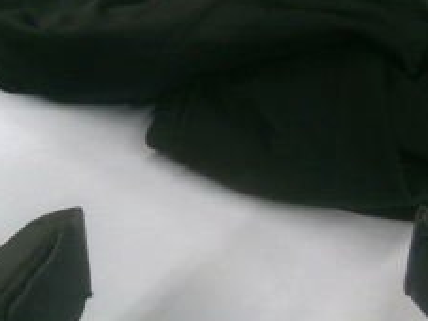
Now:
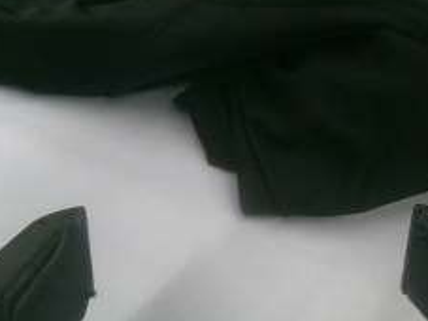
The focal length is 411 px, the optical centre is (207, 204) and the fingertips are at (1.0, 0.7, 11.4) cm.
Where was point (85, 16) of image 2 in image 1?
[106, 23]
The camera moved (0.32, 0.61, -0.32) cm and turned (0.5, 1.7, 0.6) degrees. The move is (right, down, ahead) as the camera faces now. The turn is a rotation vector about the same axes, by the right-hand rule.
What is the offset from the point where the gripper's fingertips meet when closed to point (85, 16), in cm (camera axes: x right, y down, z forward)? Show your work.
Match in image 1: (106, 23)
Lens distortion: small
Corrected for the turn = (106, 23) rotated by (-0.5, -1.7, -0.6) degrees = (91, 27)
Disparity in y = 27 − 16 = 11 px
Pixels from centre = 27 − 204 = -177 px
Depth = (focal length × move down − pixels from centre × move ahead) ÷ disparity = (411 × 0.61 − (-177) × (-0.32)) ÷ 11 = (250.71 − 56.64) ÷ 11 = 194.07 ÷ 11 = 17.6 cm
Right of the camera = (x − centre x) × depth ÷ focal length = (85 − 207) × 17.6 ÷ 411 = -5.2 cm
Down from the camera = (y − centre y) × depth ÷ focal length = (16 − 204) × 17.6 ÷ 411 = -8.1 cm
From the fingertips = (right, down, depth) − fingertips = (-5.2, -8.1, 17.6) − (1.0, 0.7, 11.4) = (-6.2, -8.8, 6.2) cm
Between the fingers? no
